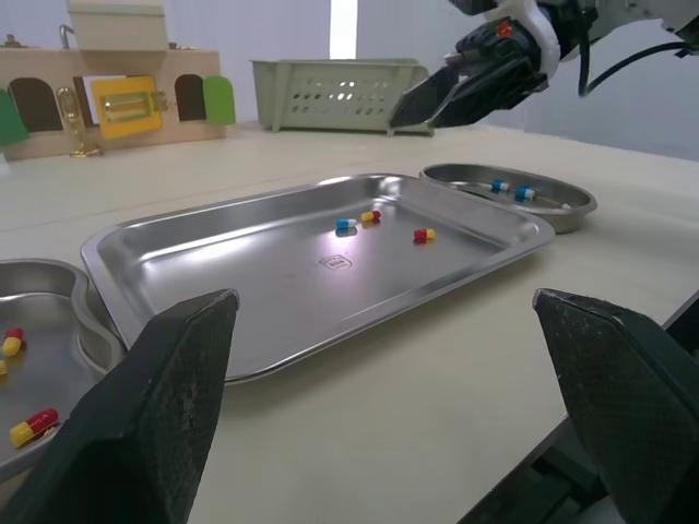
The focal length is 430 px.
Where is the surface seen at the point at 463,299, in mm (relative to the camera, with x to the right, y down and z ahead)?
(70, 23, 266)

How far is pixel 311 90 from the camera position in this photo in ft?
2.414

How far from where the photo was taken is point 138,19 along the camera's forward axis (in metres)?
0.562

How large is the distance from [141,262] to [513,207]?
286 mm

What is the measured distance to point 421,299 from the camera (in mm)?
222

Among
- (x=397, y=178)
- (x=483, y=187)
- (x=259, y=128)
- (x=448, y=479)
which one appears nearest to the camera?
(x=448, y=479)

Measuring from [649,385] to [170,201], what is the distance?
1.419ft

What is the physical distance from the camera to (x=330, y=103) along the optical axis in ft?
2.437

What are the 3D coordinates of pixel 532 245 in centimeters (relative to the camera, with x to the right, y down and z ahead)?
(12.1, -1.2, 28.6)

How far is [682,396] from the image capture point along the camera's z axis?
0.060 m

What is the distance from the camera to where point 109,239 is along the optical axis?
29.4cm

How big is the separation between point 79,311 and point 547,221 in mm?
336

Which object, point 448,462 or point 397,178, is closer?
point 448,462

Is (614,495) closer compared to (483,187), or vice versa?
(614,495)

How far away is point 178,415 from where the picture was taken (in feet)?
0.220

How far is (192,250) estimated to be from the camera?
32.5 cm

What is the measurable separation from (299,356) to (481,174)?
1.242ft
